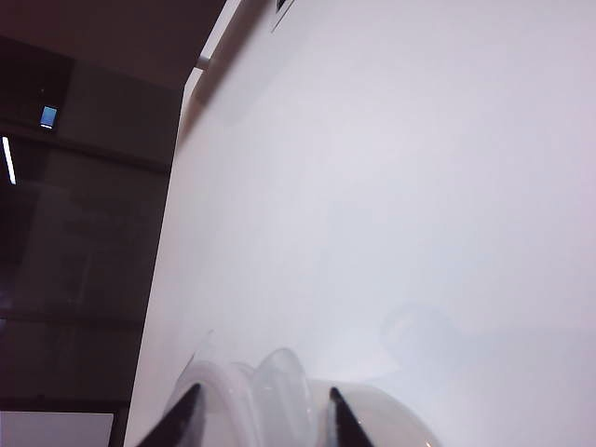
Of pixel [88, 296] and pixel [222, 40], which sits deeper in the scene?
pixel [88, 296]
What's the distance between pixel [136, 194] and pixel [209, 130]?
approx. 246.2 cm
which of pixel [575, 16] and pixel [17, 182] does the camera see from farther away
pixel [17, 182]
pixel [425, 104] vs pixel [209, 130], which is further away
pixel [209, 130]
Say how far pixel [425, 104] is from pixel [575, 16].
approx. 7.4 cm
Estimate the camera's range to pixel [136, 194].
approx. 287.8 cm
